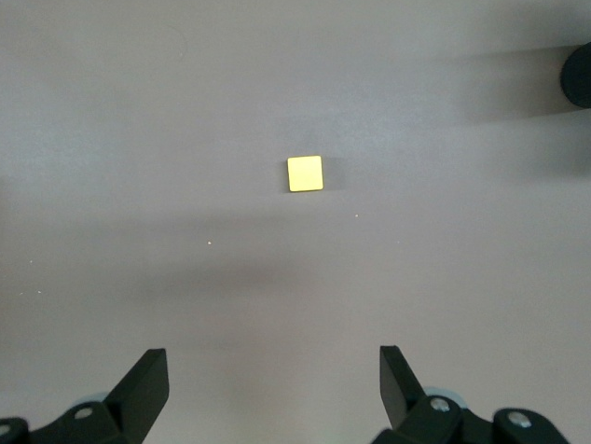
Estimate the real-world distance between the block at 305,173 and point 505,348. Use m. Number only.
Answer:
0.451
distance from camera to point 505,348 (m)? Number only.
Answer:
0.604
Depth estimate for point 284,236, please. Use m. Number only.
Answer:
0.591
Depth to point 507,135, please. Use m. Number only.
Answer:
0.555
